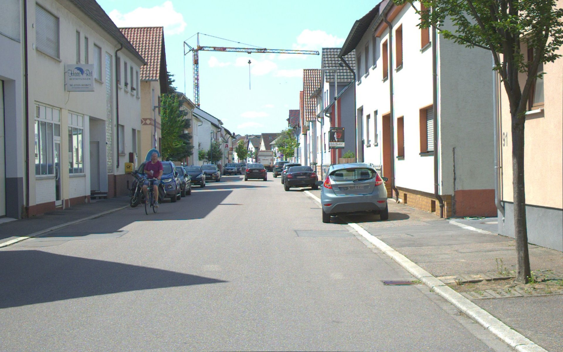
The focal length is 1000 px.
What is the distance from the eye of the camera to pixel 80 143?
3534cm

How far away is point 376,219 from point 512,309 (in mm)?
15495

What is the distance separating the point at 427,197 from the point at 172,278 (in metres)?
16.8

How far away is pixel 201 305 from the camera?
419 inches

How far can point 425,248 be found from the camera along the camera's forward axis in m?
17.6

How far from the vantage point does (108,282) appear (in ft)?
42.2

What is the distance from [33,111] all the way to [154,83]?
32258 millimetres

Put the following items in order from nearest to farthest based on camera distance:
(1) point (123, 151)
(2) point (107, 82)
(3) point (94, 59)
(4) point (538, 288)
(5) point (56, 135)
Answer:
(4) point (538, 288)
(5) point (56, 135)
(3) point (94, 59)
(2) point (107, 82)
(1) point (123, 151)

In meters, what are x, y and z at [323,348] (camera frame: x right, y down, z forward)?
(0.37, 1.47, 8.47)

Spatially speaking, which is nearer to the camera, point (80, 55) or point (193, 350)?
point (193, 350)

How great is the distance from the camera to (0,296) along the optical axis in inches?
461

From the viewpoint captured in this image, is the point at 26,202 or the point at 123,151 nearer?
the point at 26,202

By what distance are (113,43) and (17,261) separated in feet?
89.3

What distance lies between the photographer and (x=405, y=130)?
33206 mm

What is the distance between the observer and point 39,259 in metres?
16.4

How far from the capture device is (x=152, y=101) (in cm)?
5991

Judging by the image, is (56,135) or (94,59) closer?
(56,135)

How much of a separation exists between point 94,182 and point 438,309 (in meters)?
28.3

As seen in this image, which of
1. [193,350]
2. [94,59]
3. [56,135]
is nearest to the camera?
[193,350]

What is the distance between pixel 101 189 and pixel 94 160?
515 centimetres

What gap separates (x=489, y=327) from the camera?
30.9ft

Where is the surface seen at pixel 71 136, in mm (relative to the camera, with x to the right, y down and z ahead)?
(-6908, -1190, 33325)

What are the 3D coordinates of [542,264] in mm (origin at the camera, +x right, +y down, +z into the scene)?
(3670, 1280, 14060)
